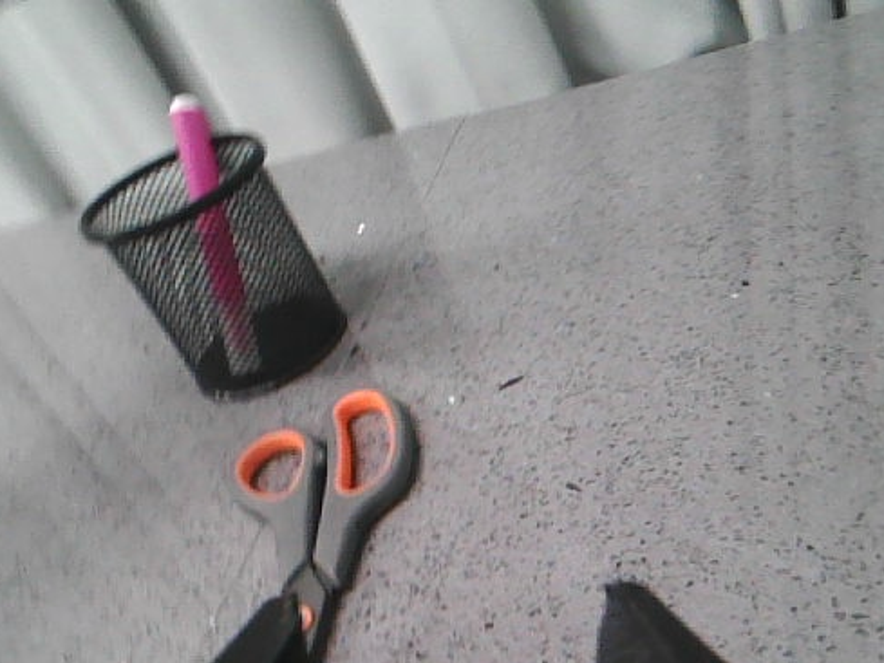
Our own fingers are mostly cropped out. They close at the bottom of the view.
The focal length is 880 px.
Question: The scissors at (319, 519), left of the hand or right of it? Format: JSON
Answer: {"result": "left"}

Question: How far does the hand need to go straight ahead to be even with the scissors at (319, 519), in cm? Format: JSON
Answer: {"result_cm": 19.8}

